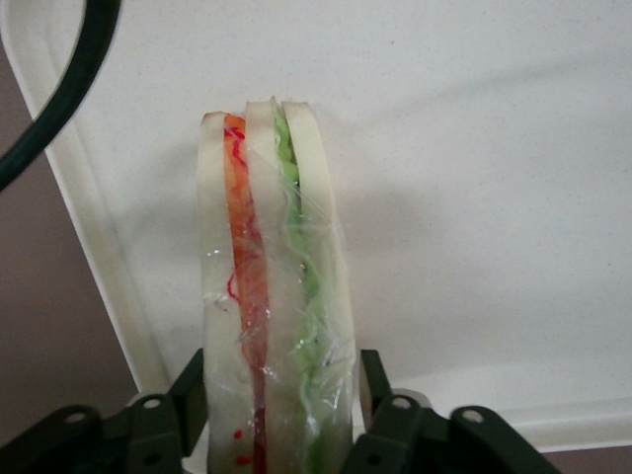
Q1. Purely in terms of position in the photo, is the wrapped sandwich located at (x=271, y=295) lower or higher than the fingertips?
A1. higher

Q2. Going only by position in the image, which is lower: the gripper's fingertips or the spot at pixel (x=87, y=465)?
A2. the spot at pixel (x=87, y=465)

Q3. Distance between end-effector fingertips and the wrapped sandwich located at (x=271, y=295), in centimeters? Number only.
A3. 5.3

